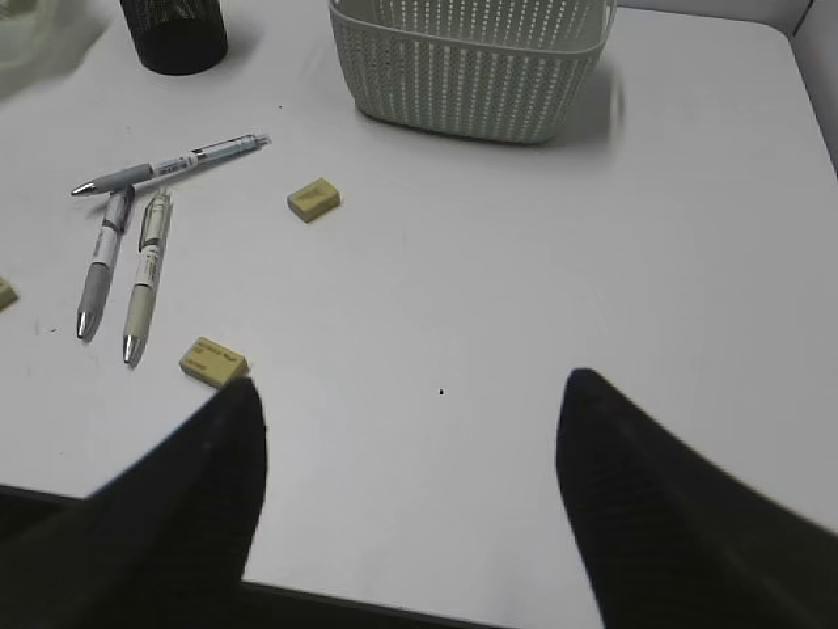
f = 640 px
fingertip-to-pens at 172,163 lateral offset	16.7 cm left.
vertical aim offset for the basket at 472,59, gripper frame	3.3 cm up.
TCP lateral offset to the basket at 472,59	4.6 cm right.
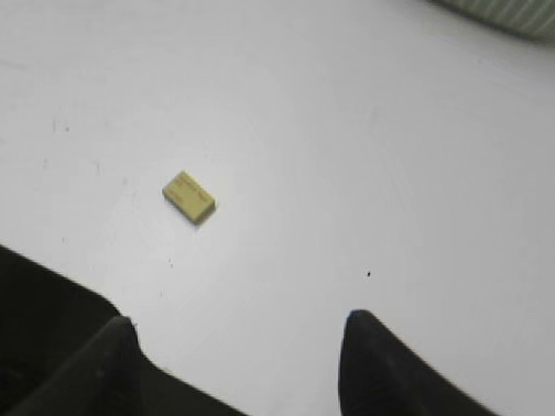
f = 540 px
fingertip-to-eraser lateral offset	3.2 cm left.
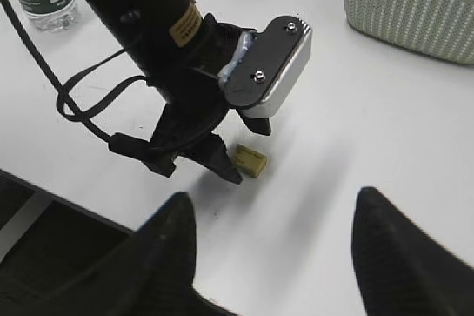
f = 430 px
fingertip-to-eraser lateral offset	1.7 cm left.
